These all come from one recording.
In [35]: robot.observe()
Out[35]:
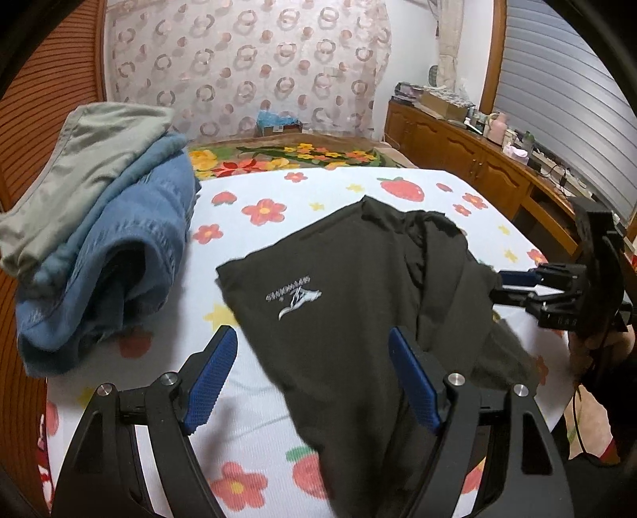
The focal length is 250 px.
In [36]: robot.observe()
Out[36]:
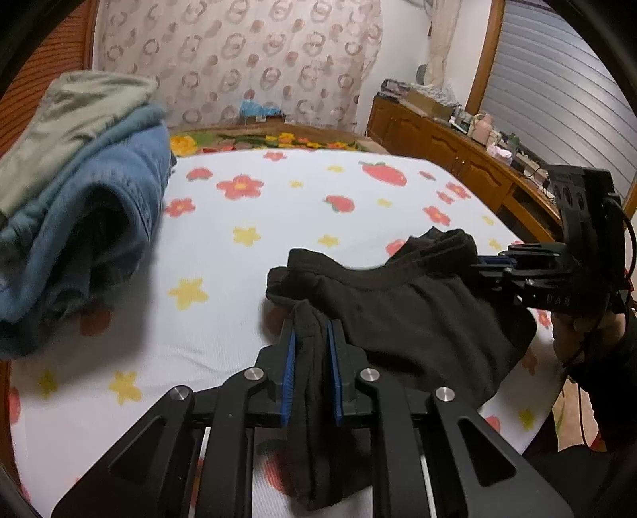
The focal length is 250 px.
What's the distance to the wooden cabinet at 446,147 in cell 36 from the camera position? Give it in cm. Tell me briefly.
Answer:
Estimated at 120.9 cm.
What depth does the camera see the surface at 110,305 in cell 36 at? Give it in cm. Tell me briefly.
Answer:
12.9 cm.
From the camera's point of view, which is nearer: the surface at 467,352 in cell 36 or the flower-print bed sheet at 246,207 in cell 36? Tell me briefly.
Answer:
the surface at 467,352 in cell 36
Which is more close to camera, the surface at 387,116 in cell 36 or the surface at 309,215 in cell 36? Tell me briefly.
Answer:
Pretty sure it's the surface at 309,215 in cell 36.
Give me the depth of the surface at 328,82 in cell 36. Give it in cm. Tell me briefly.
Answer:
Approximately 148.0 cm.
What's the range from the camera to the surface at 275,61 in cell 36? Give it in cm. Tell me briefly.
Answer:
Close to 127.6 cm.
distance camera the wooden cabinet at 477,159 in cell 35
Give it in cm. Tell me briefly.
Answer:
Around 107.8 cm.
